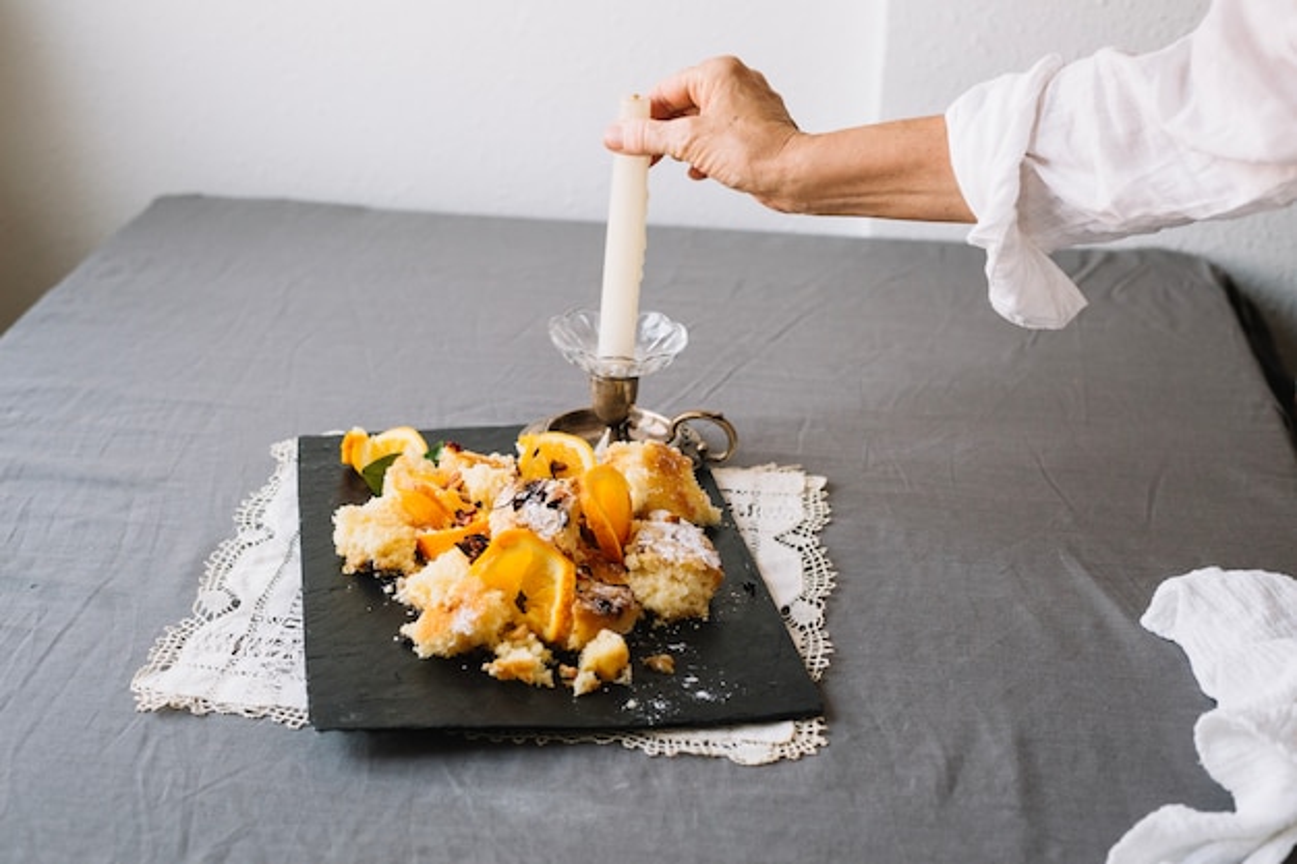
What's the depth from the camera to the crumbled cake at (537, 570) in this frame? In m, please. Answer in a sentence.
In camera coordinates, the crumbled cake at (537, 570) has a depth of 1.25 m.

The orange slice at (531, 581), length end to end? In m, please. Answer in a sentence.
The length of the orange slice at (531, 581) is about 0.07 m.

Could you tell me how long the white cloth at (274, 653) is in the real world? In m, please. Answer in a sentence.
At its longest, the white cloth at (274, 653) measures roughly 0.39 m.

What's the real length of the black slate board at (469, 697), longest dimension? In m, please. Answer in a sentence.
The physical length of the black slate board at (469, 697) comes to roughly 0.29 m.

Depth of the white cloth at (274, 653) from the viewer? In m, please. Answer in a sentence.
Seen from the camera, the white cloth at (274, 653) lies at a depth of 1.25 m.

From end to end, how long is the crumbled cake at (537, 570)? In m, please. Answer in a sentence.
A ruler laid along the crumbled cake at (537, 570) would read about 0.22 m.

